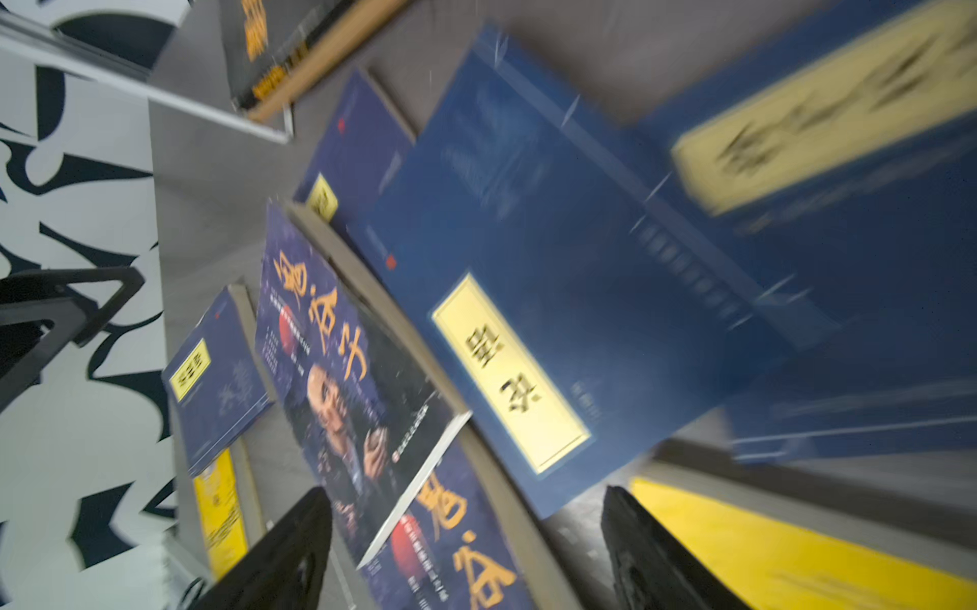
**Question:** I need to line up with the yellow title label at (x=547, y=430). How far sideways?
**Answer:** Lining my fingers up with the yellow title label at (x=547, y=430) takes a sideways move of 3.8 centimetres right.

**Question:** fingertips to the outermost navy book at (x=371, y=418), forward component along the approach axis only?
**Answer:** Looking down the gripper's axis, the fingertips are behind the outermost navy book at (x=371, y=418) by 10.5 centimetres.

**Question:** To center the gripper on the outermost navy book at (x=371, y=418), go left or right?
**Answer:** With respect to the fingers, the outermost navy book at (x=371, y=418) is located on the left.

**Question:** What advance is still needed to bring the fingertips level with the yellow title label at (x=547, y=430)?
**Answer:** Along the gripper's pointing direction, the yellow title label at (x=547, y=430) lies ahead of the fingertips by 5.4 centimetres.

